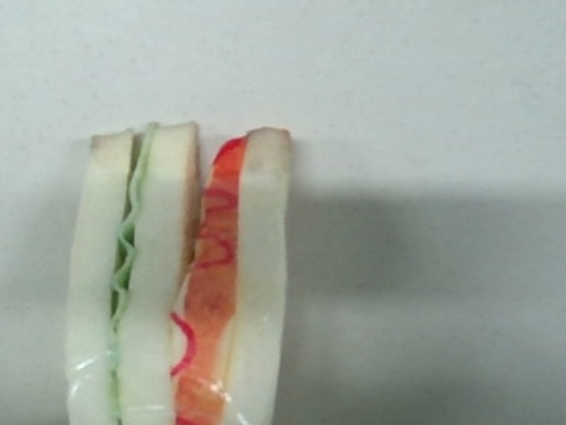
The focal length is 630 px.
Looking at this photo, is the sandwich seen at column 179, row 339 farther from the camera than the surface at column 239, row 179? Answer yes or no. no
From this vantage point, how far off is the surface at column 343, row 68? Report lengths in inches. It's 6.7 in away.
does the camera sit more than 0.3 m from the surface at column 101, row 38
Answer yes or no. no
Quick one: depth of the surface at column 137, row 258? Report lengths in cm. I'd say 13.3 cm.
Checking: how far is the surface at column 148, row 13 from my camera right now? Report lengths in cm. Its depth is about 16.5 cm.
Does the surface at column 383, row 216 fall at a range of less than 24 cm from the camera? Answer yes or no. yes
